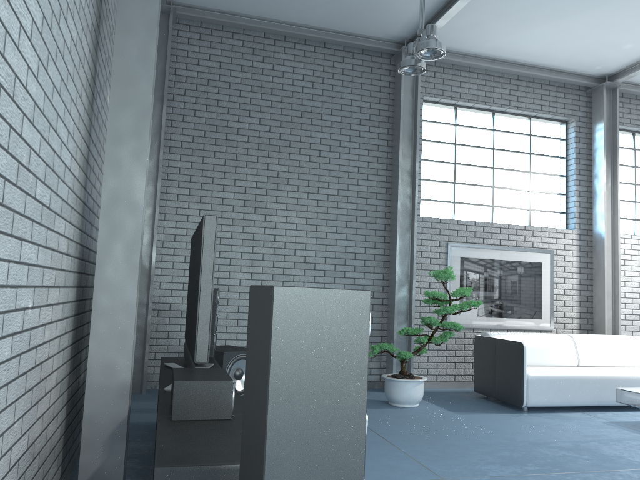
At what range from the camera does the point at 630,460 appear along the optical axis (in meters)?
3.77

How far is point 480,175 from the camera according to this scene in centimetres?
709

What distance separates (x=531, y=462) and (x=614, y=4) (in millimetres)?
4465

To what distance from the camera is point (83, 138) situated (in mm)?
2689

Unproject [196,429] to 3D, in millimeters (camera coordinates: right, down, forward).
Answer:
(-473, 724, 2124)

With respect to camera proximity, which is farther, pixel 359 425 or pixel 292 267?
pixel 292 267

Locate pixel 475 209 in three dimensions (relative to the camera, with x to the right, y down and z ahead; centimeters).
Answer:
(198, -38, 704)

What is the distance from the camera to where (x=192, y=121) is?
19.6ft

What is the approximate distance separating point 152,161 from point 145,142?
296 centimetres

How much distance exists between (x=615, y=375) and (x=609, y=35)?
144 inches

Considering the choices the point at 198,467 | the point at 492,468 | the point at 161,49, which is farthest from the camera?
the point at 161,49

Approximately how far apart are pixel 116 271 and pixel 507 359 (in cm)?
410

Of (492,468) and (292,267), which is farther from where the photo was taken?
(292,267)

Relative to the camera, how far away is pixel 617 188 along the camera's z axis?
7061 mm

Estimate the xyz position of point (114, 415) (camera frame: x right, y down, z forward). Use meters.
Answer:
(-0.98, 0.84, 2.65)

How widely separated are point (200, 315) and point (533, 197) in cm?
572

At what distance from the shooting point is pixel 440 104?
6973 millimetres

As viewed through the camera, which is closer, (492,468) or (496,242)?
(492,468)

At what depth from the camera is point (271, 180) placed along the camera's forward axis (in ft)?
20.2

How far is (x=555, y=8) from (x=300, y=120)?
2871mm

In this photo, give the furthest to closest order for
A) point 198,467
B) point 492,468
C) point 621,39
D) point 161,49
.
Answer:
1. point 621,39
2. point 161,49
3. point 492,468
4. point 198,467

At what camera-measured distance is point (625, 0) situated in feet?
17.7

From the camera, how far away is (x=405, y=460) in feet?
11.6
